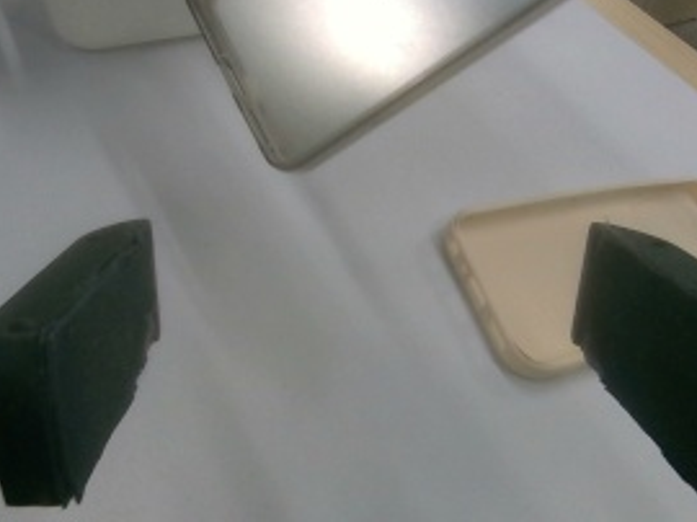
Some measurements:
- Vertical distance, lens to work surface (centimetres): 20.0
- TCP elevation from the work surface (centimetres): 11.0
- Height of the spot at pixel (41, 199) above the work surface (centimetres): 0.0
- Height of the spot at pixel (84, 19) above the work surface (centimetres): 2.2
